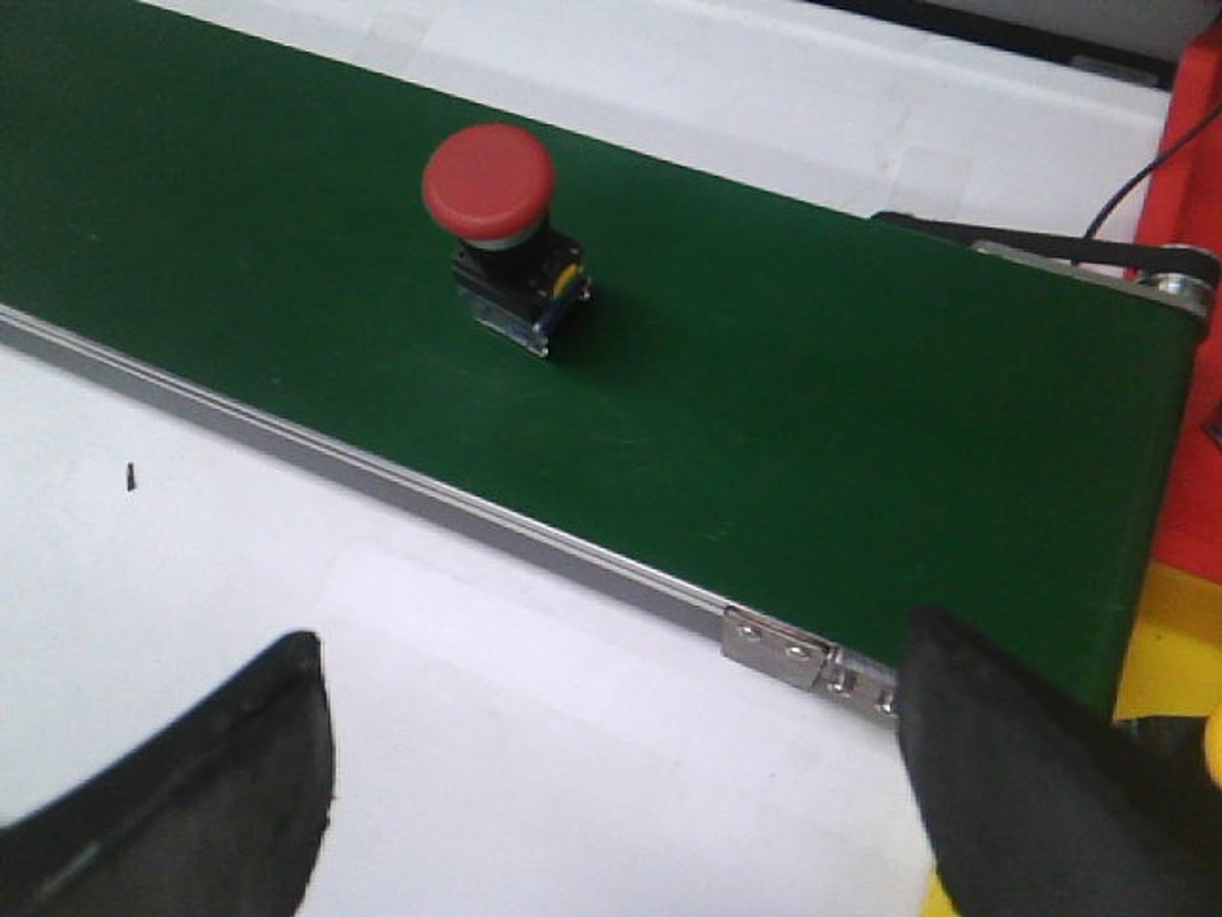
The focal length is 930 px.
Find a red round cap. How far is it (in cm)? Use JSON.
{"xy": [489, 180], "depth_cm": 25.4}
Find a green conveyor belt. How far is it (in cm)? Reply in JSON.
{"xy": [842, 421], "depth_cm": 30.4}
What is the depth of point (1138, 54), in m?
0.428
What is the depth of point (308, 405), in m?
0.325
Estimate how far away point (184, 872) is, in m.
0.079
